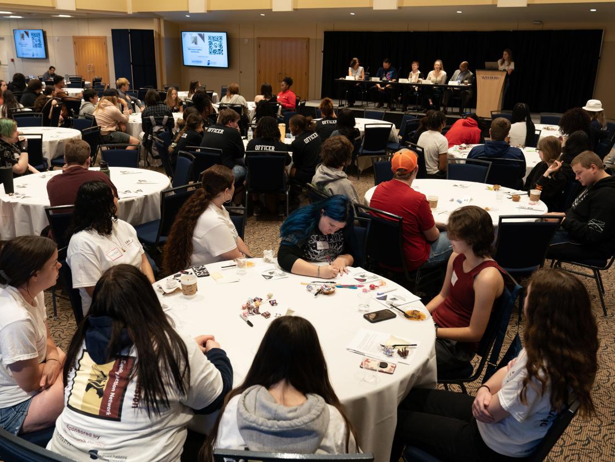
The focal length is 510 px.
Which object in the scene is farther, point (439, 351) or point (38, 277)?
point (439, 351)

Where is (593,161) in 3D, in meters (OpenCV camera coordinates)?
(2.46, -0.60, 4.41)

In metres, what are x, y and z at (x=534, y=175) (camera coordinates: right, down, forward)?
(2.47, -0.60, 5.57)

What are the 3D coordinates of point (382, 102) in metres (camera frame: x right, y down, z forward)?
(2.31, -3.93, 15.54)

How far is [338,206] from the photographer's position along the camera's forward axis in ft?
10.4

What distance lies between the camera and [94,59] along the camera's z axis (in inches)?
789

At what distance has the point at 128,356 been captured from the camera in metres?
1.74

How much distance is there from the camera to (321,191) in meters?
4.41

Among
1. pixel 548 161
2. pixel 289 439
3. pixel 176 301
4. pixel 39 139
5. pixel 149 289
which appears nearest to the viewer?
pixel 289 439

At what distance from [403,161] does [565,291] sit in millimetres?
2256

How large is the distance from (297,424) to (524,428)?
3.24 feet

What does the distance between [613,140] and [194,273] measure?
27.4 feet

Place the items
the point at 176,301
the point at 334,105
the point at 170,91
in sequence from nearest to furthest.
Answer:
1. the point at 176,301
2. the point at 170,91
3. the point at 334,105

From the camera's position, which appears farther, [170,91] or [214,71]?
[214,71]

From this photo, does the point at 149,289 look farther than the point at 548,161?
No

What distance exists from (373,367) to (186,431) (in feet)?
2.72

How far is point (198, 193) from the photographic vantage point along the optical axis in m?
3.46

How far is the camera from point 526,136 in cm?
776

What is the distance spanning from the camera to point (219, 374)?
196 cm

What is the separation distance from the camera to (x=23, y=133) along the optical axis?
7540 millimetres

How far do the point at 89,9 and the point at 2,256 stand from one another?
15.3 meters

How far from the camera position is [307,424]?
151cm

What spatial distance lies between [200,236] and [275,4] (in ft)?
39.1
